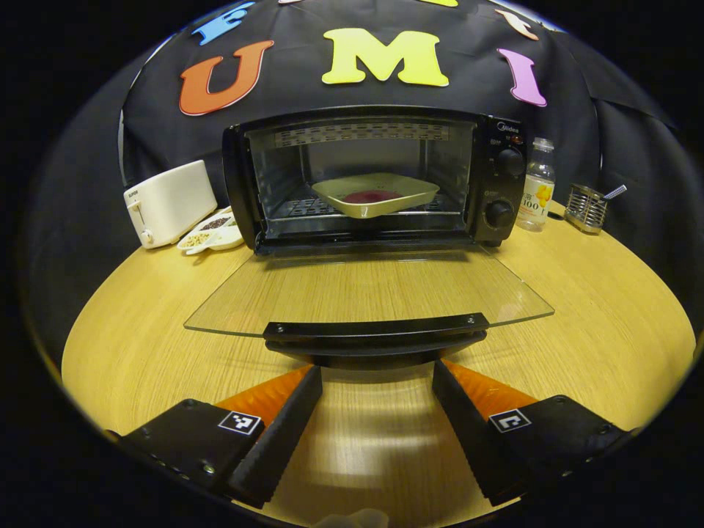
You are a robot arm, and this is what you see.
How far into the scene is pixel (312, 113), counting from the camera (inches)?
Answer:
About 6.8 inches.
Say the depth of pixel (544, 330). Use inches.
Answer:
About 5.5 inches.
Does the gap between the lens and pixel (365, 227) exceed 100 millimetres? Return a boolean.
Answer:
True
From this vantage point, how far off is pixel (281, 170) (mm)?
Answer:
About 300 millimetres.
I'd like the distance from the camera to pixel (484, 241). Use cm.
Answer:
About 24.6 centimetres.
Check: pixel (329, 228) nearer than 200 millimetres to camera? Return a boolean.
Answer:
False
